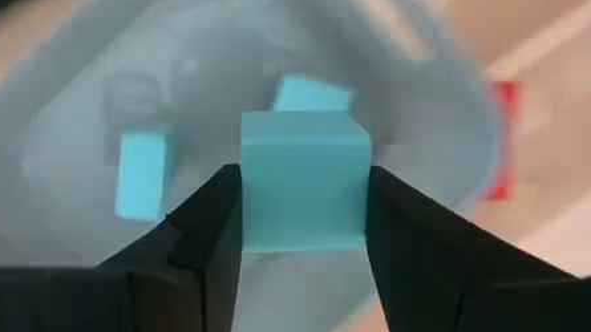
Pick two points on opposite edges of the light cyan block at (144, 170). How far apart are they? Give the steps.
True size ≈ 3.4 cm
Edges: (141, 220), (148, 128)
Apparent size = √((148 − 141)² + (220 − 128)²) = 92 px
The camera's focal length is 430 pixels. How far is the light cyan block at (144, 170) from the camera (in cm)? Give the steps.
Depth = focal length × true size ÷ apparent size = 430 × 3.4 ÷ 92 = 15.9 cm
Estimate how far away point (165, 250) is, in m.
0.064
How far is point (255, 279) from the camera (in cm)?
22.6
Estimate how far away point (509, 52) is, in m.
0.231
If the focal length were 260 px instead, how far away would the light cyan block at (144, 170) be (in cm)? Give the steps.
Depth = focal length × true size ÷ apparent size = 260 × 3.4 ÷ 92 = 9.6 cm
